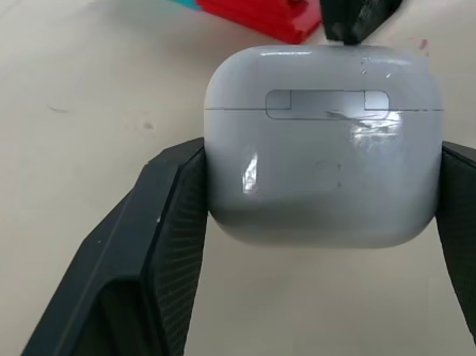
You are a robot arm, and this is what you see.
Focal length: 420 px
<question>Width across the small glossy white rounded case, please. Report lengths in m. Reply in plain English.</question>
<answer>It's about 0.050m across.</answer>
